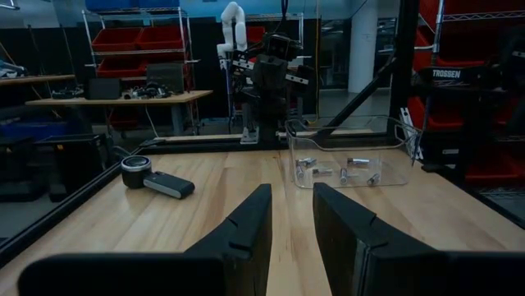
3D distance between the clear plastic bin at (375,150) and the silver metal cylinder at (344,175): 20.5cm
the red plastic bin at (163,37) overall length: 55.6cm
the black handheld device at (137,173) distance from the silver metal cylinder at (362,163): 49.5cm
